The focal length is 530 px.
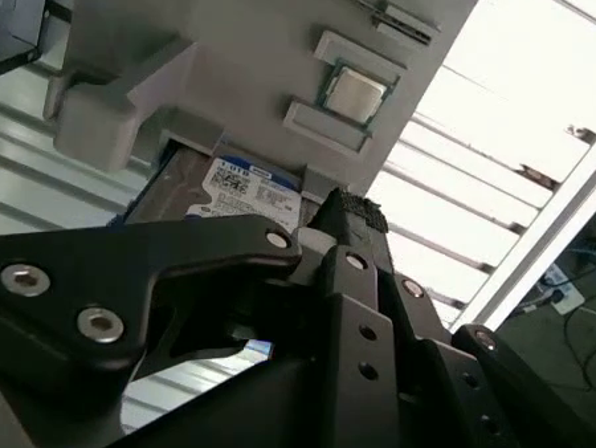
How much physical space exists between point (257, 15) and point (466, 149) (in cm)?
16.4

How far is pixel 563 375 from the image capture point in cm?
155.5

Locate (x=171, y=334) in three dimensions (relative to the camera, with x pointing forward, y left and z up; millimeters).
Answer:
(101, 24, -21)

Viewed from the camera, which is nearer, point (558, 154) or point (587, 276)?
point (558, 154)

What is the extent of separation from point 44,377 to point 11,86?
0.35 metres

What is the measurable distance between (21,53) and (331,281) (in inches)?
11.69

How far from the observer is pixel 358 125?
0.35 metres

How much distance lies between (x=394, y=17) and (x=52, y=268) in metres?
0.27

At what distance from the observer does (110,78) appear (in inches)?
13.68

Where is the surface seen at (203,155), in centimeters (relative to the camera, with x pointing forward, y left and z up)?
(33.0, 5.8, 4.2)

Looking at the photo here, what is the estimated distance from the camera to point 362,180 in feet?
1.22

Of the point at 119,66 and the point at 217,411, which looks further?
the point at 119,66

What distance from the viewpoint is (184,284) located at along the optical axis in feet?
0.32

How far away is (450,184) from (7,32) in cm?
30.2

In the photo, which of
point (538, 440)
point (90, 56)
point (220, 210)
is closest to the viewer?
point (538, 440)

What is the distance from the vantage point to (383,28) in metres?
0.30

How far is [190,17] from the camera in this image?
32.7 centimetres

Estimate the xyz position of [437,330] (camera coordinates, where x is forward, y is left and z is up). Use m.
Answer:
(0.118, -0.032, -0.024)

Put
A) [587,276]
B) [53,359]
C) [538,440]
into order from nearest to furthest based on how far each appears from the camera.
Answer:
[53,359], [538,440], [587,276]

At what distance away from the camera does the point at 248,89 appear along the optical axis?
34.5cm

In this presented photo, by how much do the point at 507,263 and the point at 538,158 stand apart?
8.7cm

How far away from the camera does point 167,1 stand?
32.4cm

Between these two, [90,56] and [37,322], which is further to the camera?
[90,56]
